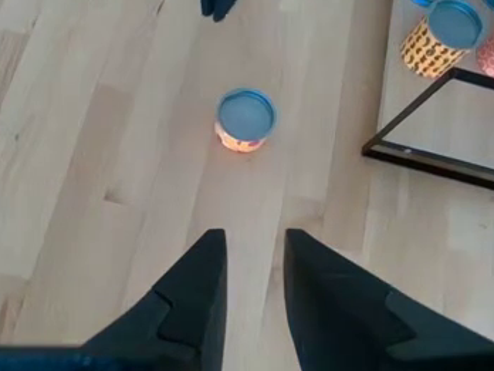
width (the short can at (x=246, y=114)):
6.2 cm
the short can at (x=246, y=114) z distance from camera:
50.3 cm
